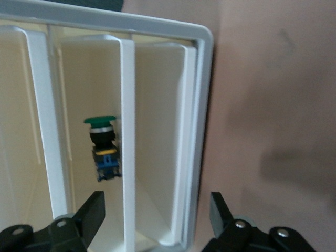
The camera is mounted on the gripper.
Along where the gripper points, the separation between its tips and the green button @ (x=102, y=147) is 10 centimetres.
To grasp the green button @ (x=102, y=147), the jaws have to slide left.
